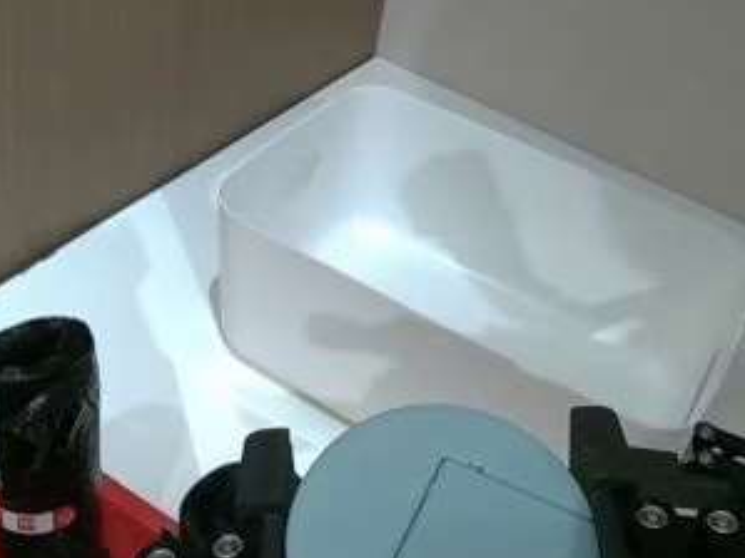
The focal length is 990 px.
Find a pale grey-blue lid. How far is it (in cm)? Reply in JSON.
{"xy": [439, 551], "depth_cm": 15.8}
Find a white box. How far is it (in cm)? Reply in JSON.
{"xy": [342, 205], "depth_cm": 72.9}
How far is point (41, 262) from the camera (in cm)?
66.4
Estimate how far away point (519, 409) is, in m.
0.509
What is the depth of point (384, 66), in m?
0.978
